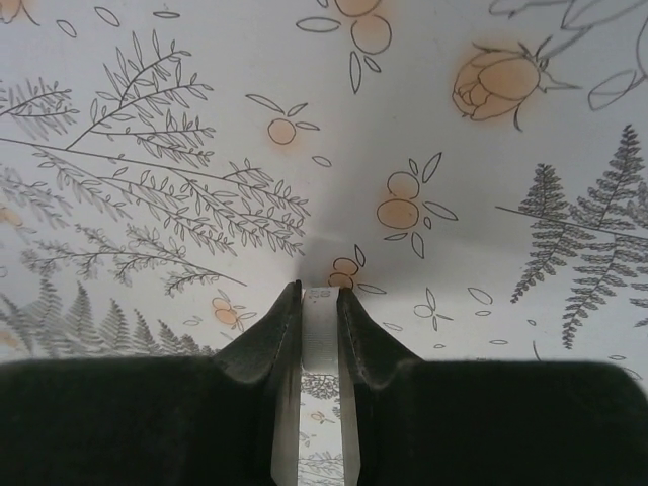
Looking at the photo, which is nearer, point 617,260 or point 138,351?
point 617,260

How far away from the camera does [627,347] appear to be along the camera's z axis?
130 millimetres

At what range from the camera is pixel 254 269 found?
15.5 cm

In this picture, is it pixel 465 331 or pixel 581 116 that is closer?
pixel 581 116

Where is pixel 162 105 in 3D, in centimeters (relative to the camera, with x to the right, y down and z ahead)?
(-5.1, -4.2, 12.2)

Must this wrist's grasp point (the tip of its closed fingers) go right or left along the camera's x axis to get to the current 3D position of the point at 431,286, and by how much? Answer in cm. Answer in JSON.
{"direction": "right", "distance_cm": 3.8}

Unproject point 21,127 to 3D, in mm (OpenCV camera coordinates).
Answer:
(-110, -41, 143)

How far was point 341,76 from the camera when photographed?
0.103 m

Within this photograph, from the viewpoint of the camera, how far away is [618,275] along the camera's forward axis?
11.6 centimetres

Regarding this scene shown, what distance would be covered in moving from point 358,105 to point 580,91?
52 mm

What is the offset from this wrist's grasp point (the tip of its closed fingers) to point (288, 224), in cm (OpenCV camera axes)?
(-1.1, -2.5, -1.2)

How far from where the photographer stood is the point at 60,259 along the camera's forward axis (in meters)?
0.186

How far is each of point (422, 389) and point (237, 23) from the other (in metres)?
0.102

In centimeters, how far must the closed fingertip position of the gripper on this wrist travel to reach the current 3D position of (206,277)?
5.1

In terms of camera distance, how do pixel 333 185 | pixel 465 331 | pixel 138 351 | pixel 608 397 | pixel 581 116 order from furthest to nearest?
pixel 138 351, pixel 465 331, pixel 333 185, pixel 581 116, pixel 608 397

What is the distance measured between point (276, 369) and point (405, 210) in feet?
0.224

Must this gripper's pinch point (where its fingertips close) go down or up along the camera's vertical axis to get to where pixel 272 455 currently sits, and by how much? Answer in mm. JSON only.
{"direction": "down", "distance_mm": 17}

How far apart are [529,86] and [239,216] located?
9.6 centimetres

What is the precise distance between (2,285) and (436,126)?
0.783ft

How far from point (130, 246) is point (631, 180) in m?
0.174

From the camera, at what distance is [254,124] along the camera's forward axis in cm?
11.8

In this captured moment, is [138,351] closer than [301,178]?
No

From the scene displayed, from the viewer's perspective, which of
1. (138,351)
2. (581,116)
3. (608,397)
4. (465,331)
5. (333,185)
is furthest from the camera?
(138,351)

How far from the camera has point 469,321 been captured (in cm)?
14.1

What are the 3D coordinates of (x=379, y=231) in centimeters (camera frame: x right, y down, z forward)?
(1.7, -0.3, 12.9)

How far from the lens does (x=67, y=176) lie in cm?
15.2

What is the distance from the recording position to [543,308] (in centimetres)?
13.0
